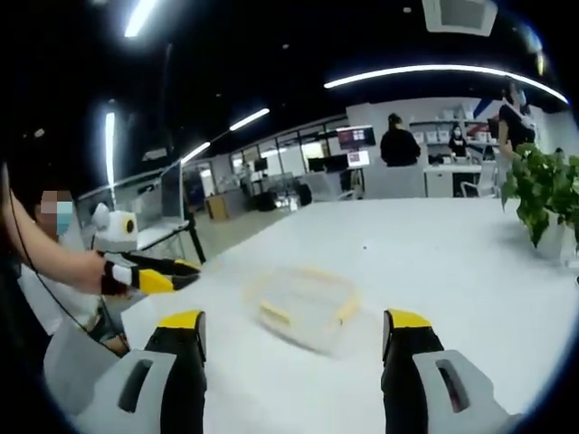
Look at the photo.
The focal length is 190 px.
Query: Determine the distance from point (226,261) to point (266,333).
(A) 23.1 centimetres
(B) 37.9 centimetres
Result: (B) 37.9 centimetres
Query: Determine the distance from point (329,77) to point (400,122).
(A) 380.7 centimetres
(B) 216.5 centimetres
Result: (B) 216.5 centimetres
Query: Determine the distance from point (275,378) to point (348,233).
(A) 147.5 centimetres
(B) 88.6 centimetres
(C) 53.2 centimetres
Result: (C) 53.2 centimetres
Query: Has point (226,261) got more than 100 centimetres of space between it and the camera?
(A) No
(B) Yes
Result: (A) No
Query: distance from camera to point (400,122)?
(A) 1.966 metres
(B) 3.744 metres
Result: (A) 1.966 metres
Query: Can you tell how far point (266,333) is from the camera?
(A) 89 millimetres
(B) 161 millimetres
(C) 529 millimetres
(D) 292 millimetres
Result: (D) 292 millimetres
